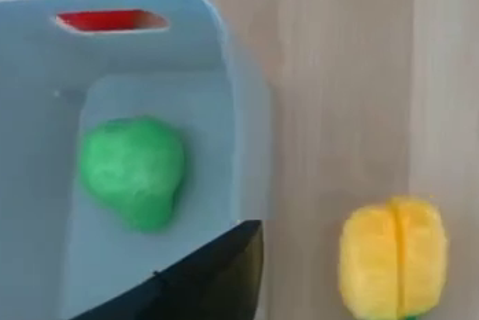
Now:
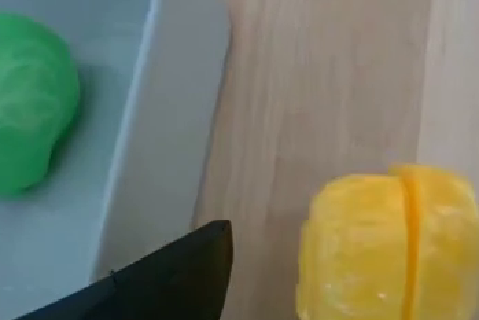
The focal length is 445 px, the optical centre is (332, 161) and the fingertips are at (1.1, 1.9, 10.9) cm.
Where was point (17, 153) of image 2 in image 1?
[156, 206]
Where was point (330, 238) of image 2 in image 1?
[354, 250]
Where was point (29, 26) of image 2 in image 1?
[156, 128]
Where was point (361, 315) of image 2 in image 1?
[375, 290]
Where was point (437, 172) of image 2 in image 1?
[414, 204]
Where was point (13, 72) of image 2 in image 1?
[154, 162]
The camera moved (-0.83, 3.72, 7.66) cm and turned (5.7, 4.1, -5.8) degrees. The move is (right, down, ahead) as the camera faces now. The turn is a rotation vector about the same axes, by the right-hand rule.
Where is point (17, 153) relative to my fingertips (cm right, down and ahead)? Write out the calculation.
In image 1: (156, 206)
Lens distortion: small
With the camera's turn undone = (156, 206) rotated by (-5.7, -4.1, 5.8) degrees = (109, 233)
Disparity in x = 109 − 17 = 92 px
Pixels from centre = 109 − 332 = -223 px
Depth = (focal length × move right − pixels from centre × move ahead) ÷ disparity = (445 × (-0.83) − (-223) × 7.66) ÷ 92 = (-369.35 − (-1708.18)) ÷ 92 = 1338.83 ÷ 92 = 14.6 cm
Right of the camera ≈ -10.5 cm
Down from the camera ≈ -0.3 cm
Offset = (right, down, depth) − fingertips = (-10.5, -0.3, 14.6) − (1.1, 1.9, 10.9) = (-11.6, -2.2, 3.7) cm
Between the fingers? no
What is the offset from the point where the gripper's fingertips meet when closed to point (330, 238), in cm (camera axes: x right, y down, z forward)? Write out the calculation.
In image 1: (354, 250)
Lens distortion: small
With the camera's turn undone = (354, 250) rotated by (-5.7, -4.1, 5.8) degrees = (311, 297)
Disparity in y = 297 − 238 = 59 px
Pixels from centre = 297 − 161 = 136 px
Depth = (focal length × move down − pixels from centre × move ahead) ÷ disparity = (445 × 3.72 − 136 × 7.66) ÷ 59 = (1655.4 − 1041.76) ÷ 59 = 613.64 ÷ 59 = 10.4 cm
Right of the camera = (x − centre x) × depth ÷ focal length = (330 − 332) × 10.4 ÷ 445 = 0.0 cm
Down from the camera = (y − centre y) × depth ÷ focal length = (238 − 161) × 10.4 ÷ 445 = 1.8 cm
Offset = (right, down, depth) − fingertips = (0.0, 1.8, 10.4) − (1.1, 1.9, 10.9) = (-1.1, -0.1, -0.5) cm
Between the fingers? yes
